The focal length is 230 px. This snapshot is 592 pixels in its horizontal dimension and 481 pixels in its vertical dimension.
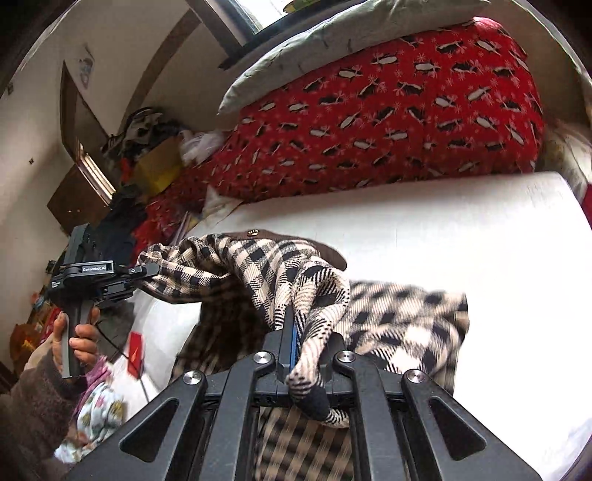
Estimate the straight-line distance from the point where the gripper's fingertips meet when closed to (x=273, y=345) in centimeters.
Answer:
3.9

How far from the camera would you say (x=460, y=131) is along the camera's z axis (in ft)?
1.094

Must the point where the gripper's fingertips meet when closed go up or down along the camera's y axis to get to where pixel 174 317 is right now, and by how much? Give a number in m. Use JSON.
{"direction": "down", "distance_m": 0.119}

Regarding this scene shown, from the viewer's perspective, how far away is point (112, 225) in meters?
0.765

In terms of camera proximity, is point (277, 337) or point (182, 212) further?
point (182, 212)

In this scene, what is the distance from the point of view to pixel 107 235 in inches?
28.54

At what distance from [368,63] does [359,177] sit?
0.286 m

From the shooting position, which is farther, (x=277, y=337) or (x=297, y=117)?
(x=297, y=117)

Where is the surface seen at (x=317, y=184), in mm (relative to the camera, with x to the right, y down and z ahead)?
(52, -187, 613)

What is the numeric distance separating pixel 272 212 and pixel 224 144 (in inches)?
12.39

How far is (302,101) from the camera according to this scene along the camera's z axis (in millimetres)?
450

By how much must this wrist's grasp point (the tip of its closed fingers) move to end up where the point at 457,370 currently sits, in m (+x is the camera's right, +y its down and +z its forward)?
(0.166, 0.088, 0.042)

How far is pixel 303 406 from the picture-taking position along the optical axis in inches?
2.64

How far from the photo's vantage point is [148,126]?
0.783m

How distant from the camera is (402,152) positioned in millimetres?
440

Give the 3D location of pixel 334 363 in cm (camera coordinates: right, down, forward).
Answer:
(1.4, 4.3, 8.0)

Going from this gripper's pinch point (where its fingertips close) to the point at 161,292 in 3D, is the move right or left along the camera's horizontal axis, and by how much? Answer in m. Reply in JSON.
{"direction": "left", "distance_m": 0.180}

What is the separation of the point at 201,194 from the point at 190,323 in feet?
2.063

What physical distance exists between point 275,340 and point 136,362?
54.6cm

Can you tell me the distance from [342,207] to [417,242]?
189 millimetres

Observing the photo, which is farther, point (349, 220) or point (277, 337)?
point (349, 220)

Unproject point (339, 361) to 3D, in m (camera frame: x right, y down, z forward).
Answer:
(0.016, 0.042, 0.079)

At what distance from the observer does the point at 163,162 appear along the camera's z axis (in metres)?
0.889

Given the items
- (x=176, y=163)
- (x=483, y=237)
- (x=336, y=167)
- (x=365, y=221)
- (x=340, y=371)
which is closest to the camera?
(x=340, y=371)

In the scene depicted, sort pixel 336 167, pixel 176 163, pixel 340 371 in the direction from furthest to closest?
pixel 176 163 → pixel 336 167 → pixel 340 371

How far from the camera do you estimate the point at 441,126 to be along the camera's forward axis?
350mm

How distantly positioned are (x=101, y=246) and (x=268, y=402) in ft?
3.339
